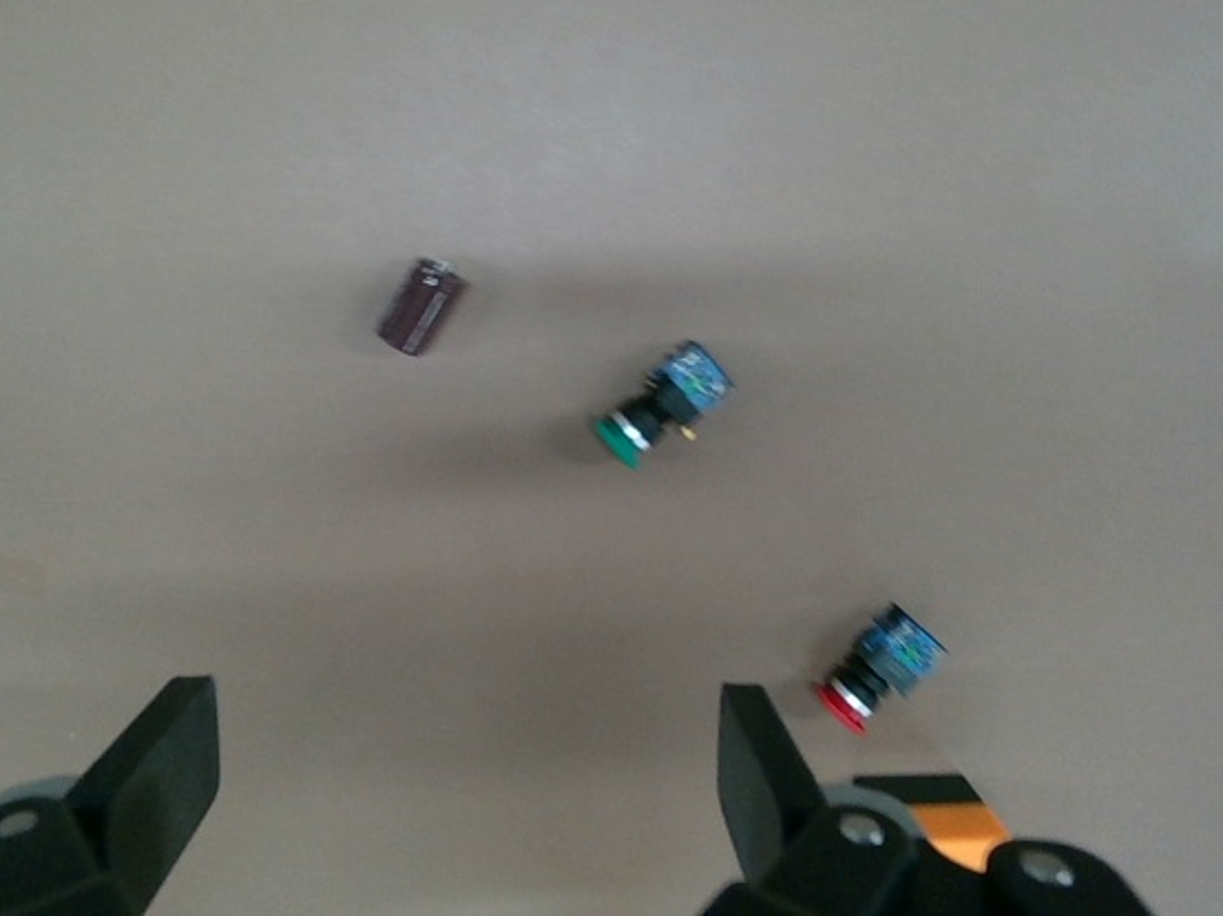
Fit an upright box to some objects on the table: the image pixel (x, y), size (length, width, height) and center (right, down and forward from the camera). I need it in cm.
blue and black cylinder: [894, 653]; [7.9, 3.8, 2.8]; [16.5, 13.0, 56.9] cm

